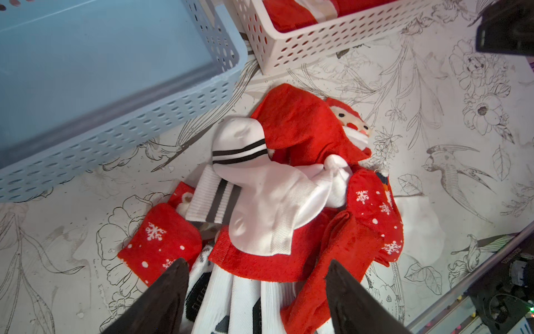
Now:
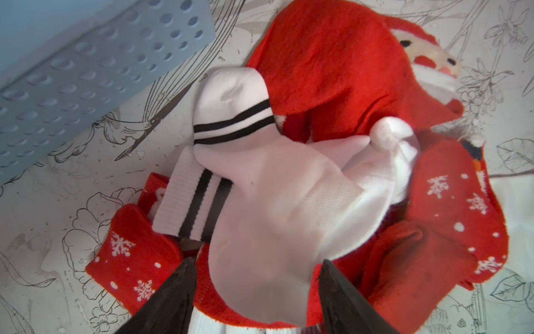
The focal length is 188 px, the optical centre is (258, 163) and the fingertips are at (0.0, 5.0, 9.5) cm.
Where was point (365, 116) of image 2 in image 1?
[321, 153]
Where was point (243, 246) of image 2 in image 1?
[256, 217]
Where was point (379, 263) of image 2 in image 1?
[329, 234]
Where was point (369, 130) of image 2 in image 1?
[323, 161]
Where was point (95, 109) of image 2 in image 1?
[148, 134]
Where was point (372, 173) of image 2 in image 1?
[322, 178]
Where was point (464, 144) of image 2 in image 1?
[377, 174]
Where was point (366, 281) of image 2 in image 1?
[322, 246]
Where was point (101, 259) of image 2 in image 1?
[134, 245]
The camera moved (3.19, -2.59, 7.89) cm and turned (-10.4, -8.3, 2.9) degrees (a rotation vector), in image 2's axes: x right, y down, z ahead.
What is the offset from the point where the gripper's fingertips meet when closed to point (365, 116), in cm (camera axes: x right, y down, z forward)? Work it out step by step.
In image 1: (321, 153)
Lens distortion: small
Without the rotation = (321, 153) rotated by (10.4, 8.3, -2.9) degrees = (354, 112)
Shift in x = 354 - 365 = -11 px
Pixels from centre = 354 - 258 = 96 px
Depth = (focal length × move right - pixels from centre × move ahead) / shift = (188 × 3.19 - 96 × 7.89) / (-11) = (599.72 - 757.44) / (-11) = -157.72 / (-11) = 14.3 cm
Right of the camera ≈ 8.2 cm
Down from the camera ≈ -3.4 cm
Offset = (right, down, depth) - fingertips = (8.2, -3.4, 14.3) - (0.0, 5.0, 9.5) = (8.2, -8.4, 4.8) cm
Between the fingers? no
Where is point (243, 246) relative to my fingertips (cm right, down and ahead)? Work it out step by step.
In image 1: (256, 217)
Lens distortion: small
Without the rotation = (256, 217) rotated by (10.4, 8.3, -2.9) degrees = (285, 181)
Shift in y = 181 - 246 = -65 px
Pixels from centre = 181 - 163 = 18 px
Depth = (focal length × move down - pixels from centre × move ahead) / shift = (188 × (-2.59) - 18 × 7.89) / (-65) = (-486.92 - 142.02) / (-65) = -628.94 / (-65) = 9.7 cm
Right of the camera ≈ -0.7 cm
Down from the camera ≈ 4.0 cm
Offset = (right, down, depth) - fingertips = (-0.7, 4.0, 9.7) - (0.0, 5.0, 9.5) = (-0.7, -1.0, 0.2) cm
Between the fingers? maybe
